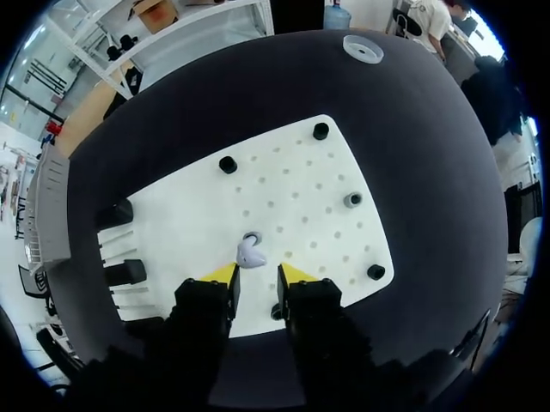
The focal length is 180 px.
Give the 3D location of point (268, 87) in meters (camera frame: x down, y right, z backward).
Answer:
(-0.120, 0.004, -0.165)

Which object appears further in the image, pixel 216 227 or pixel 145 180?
pixel 145 180

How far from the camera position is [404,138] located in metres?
0.139

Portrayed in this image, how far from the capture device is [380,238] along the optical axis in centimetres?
12.2

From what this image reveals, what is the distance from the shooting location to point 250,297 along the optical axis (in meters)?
0.127

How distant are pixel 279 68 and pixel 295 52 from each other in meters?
0.042

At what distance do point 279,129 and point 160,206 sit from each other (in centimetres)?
12.8

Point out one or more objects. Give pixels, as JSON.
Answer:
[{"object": "small white ring", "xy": [363, 48]}, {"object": "grey box", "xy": [47, 207]}]

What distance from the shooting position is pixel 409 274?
4.61 inches

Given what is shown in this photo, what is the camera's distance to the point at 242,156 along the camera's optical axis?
0.482 ft

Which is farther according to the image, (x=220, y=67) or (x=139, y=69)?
(x=139, y=69)

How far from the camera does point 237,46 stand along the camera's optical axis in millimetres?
188

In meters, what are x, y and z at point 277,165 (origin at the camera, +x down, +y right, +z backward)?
(-0.028, 0.010, -0.142)

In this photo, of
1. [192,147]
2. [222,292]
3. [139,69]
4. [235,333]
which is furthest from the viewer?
[139,69]

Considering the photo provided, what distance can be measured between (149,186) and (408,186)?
0.819ft

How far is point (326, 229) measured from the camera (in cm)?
12.9

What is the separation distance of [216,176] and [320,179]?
0.084 m

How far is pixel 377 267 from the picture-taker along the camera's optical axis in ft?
0.365
